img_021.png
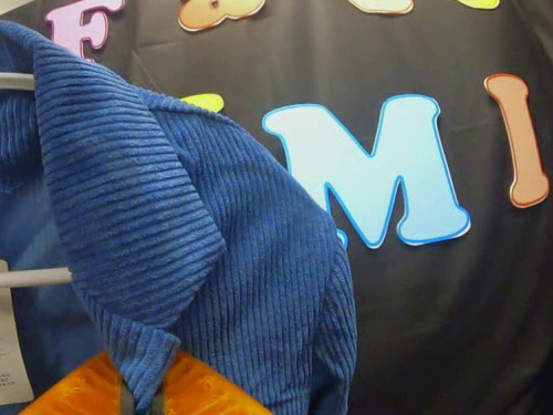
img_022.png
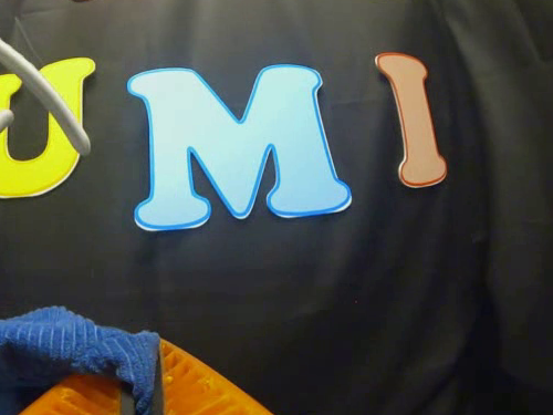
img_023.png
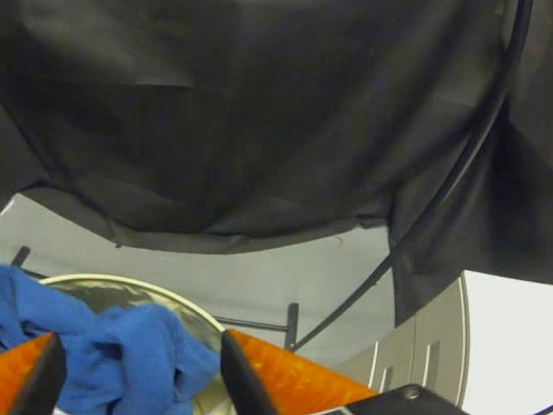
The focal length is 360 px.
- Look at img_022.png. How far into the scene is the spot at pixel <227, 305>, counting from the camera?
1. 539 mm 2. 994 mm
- 1
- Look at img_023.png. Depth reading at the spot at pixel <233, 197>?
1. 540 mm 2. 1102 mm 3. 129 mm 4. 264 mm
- 2
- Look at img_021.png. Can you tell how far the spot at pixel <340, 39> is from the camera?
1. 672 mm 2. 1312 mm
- 1
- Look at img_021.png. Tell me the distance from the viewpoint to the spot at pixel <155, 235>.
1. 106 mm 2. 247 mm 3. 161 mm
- 1
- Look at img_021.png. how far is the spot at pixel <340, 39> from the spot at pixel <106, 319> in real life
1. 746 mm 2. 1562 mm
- 1
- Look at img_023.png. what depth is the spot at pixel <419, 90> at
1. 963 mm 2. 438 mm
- 1
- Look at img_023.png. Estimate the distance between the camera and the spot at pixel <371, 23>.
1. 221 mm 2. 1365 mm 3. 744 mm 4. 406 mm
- 3
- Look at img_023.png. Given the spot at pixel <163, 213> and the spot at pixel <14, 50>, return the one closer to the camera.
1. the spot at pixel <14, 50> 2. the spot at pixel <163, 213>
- 1
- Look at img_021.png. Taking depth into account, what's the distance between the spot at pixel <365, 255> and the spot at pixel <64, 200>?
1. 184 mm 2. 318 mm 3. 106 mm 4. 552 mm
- 4
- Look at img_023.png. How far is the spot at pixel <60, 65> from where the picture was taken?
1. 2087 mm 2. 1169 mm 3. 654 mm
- 3
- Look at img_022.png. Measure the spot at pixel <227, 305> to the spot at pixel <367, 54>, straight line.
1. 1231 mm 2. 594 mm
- 2
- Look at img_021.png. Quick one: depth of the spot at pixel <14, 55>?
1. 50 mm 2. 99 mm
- 2
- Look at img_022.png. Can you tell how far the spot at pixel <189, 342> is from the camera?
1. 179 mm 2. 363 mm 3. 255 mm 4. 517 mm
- 4
